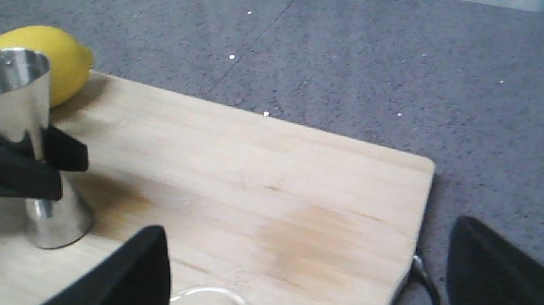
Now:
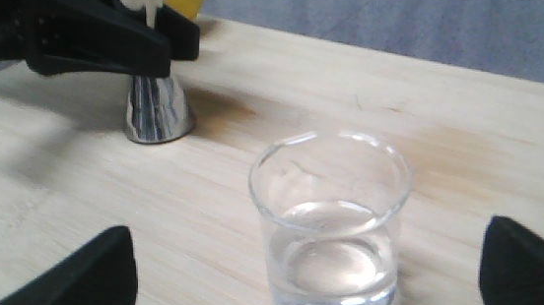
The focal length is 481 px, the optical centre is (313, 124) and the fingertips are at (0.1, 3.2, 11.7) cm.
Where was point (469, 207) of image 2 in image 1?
[326, 293]
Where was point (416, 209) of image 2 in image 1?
[285, 300]
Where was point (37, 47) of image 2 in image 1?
out of view
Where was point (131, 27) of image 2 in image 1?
[20, 162]
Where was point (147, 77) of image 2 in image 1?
[42, 198]
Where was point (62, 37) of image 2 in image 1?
out of view
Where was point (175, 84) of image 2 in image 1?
[70, 193]
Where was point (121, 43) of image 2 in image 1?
[12, 175]
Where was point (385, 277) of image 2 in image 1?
out of view
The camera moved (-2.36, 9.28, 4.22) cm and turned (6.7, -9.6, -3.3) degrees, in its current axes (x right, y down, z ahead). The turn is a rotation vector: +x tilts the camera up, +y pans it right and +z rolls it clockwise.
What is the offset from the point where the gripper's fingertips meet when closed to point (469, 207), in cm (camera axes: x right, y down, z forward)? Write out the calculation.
Match in image 1: (326, 293)
Lens distortion: small
Corrected for the turn = (326, 293) rotated by (-6.7, 9.6, 3.3) degrees = (398, 366)
Disparity in y = 366 - 207 = 159 px
Pixels from centre = 366 - 124 = 242 px
Depth = (focal length * move down - pixels from centre * move ahead) / disparity = (481 * 9.28 - 242 * 4.22) / 159 = (4463.68 - 1021.24) / 159 = 3442.44 / 159 = 21.7 cm
Right of the camera = (x - centre x) * depth / focal length = (469 - 313) * 21.7 / 481 = 7.0 cm
Down from the camera = (y - centre y) * depth / focal length = (207 - 124) * 21.7 / 481 = 3.7 cm
From the fingertips = (right, down, depth) - fingertips = (7.0, 3.7, 21.7) - (0.1, 3.2, 11.7) = (6.9, 0.5, 10.0) cm
Would the fingertips close on that exact spot? no
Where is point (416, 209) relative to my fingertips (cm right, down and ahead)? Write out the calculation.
Match in image 1: (285, 300)
Lens distortion: small
Corrected for the turn = (285, 300) rotated by (-6.7, 9.6, 3.3) degrees = (354, 368)
Disparity in y = 368 - 209 = 159 px
Pixels from centre = 368 - 124 = 244 px
Depth = (focal length * move down - pixels from centre * move ahead) / disparity = (481 * 9.28 - 244 * 4.22) / 159 = (4463.68 - 1029.68) / 159 = 3434 / 159 = 21.6 cm
Right of the camera = (x - centre x) * depth / focal length = (416 - 313) * 21.6 / 481 = 4.6 cm
Down from the camera = (y - centre y) * depth / focal length = (209 - 124) * 21.6 / 481 = 3.8 cm
From the fingertips = (right, down, depth) - fingertips = (4.6, 3.8, 21.6) - (0.1, 3.2, 11.7) = (4.5, 0.6, 9.9) cm
Would the fingertips close on that exact spot? no
